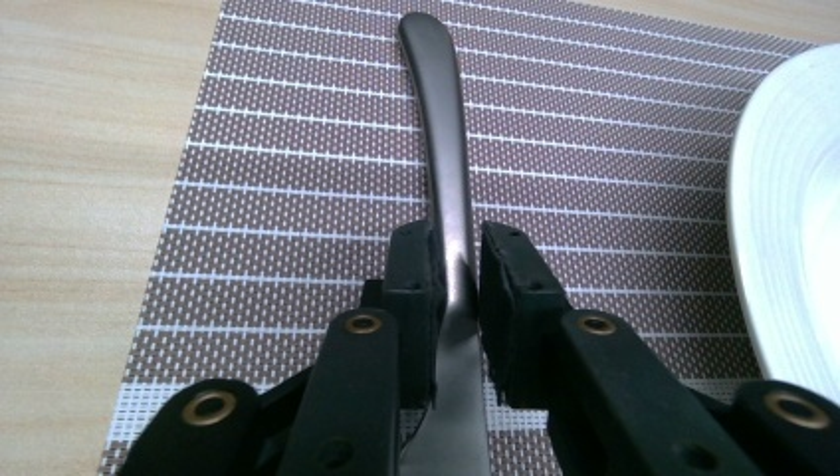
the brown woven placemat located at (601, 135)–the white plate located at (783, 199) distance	2.2 inches
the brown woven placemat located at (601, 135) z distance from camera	5.9 inches
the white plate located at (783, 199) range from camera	4.4 inches
